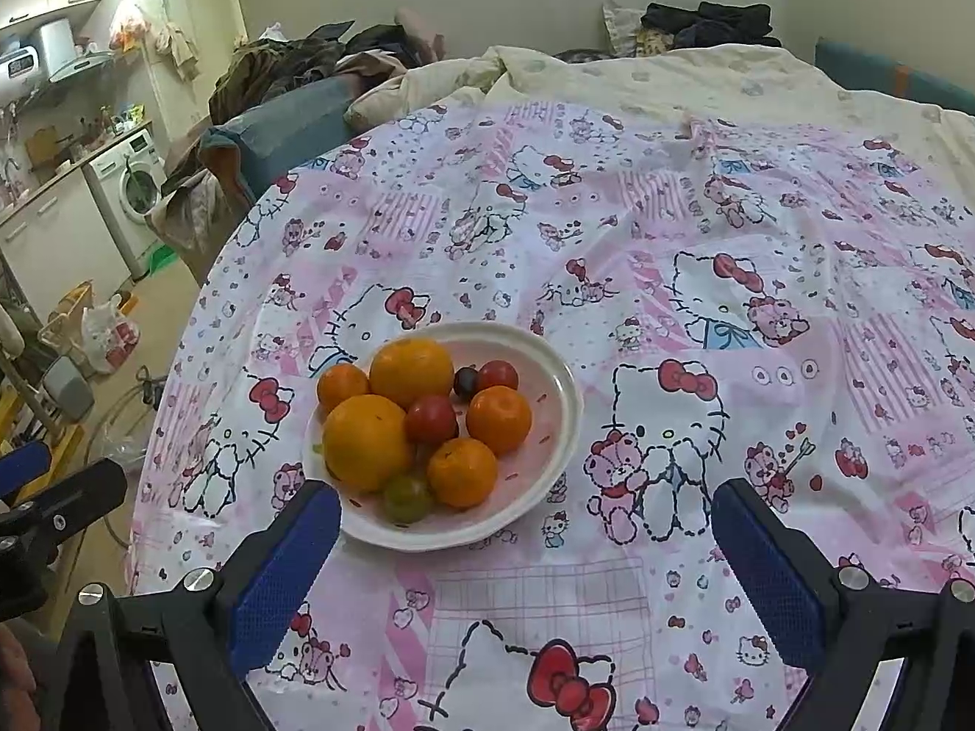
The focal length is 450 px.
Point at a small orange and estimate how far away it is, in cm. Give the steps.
Pixel: (463, 468)
Opposite edges: (437, 498), (488, 447)
Span in pixels = √((488 − 437)² + (498 − 447)²) = 72 px
Real span ≈ 4.4 cm
Distance from the camera = focal length × real span ÷ span in pixels = 450 × 4.4 ÷ 72 = 27.5 cm
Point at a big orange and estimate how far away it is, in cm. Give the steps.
Pixel: (410, 368)
Opposite edges: (370, 384), (450, 358)
Span in pixels = √((450 − 370)² + (384 − 358)²) = 84 px
Real span ≈ 6.0 cm
Distance from the camera = focal length × real span ÷ span in pixels = 450 × 6.0 ÷ 84 = 32.1 cm
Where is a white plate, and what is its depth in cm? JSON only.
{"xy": [529, 471], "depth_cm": 28.1}
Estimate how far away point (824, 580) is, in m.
0.061
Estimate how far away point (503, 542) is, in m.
0.246
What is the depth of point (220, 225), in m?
0.690
